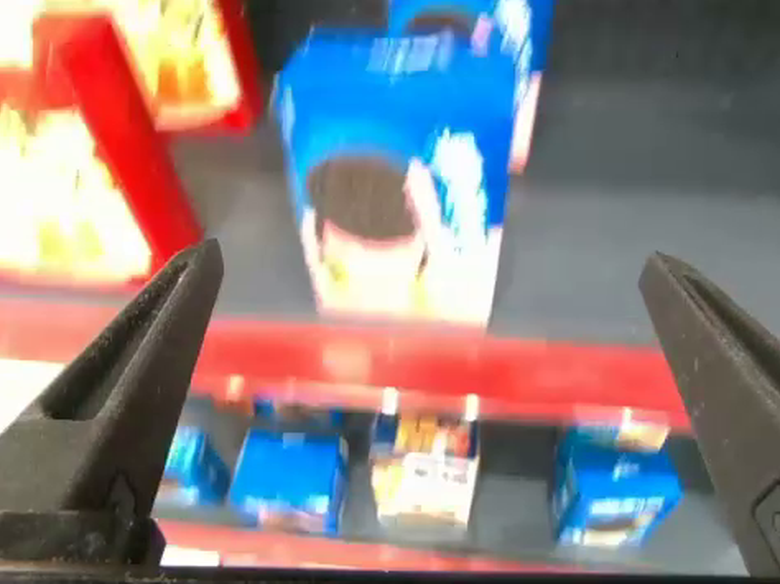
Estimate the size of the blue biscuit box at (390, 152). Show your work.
Physical size ≈ 14.2 cm
Opposite edges: (380, 316), (398, 36)
Size in the image = √((398 - 380)² + (316 - 36)²) = 281 px
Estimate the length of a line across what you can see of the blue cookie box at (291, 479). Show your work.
Physical size ≈ 12.5 cm
Opposite edges: (235, 472), (344, 487)
Size in the image = √((344 - 235)² + (487 - 472)²) = 110 px
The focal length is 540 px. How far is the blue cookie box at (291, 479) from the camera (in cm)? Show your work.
Distance from the camera = focal length · physical size / size in the image = 540 · 12.5 / 110 = 61.4 cm
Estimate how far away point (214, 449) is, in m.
0.680
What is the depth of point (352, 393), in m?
0.316
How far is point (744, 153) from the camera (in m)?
0.378
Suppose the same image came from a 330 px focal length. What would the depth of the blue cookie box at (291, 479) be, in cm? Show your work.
Distance from the camera = focal length · physical size / size in the image = 330 · 12.5 / 110 = 37.5 cm
